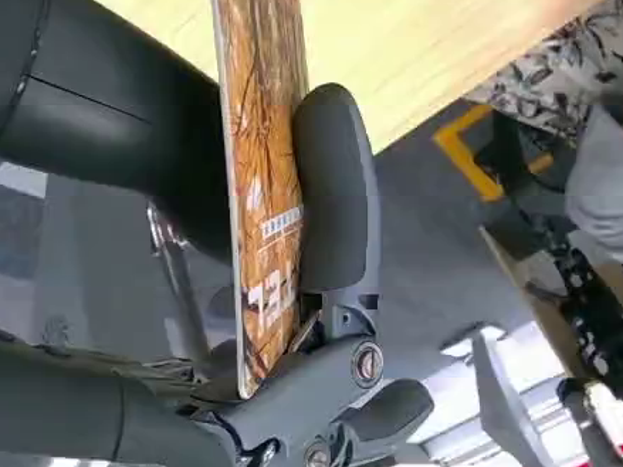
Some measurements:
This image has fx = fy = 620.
(1) How distant is the surface at (440, 198) from the surface at (30, 202), in metres?
Solution: Approximately 1.42 metres.
(2) Between the surface at (53, 305) and the surface at (416, 257), which is nearer the lens?
Solution: The surface at (53, 305).
(3) What distance separates the surface at (354, 53) from the camera, in metres?
Solution: Approximately 0.51 metres.
(4) Estimate the camera's range to the surface at (548, 60). Answer in metres.
Solution: Approximately 0.85 metres.
(5) How much extra depth does the surface at (440, 198) have over the surface at (30, 202), in metres?
Solution: Approximately 0.71 metres.
(6) What's the camera depth reading for the surface at (592, 261), in metres?
Solution: Approximately 1.98 metres.
(7) How long would a straight line from the surface at (548, 60) to the surface at (592, 261) be, in metres?
Solution: Approximately 1.31 metres.
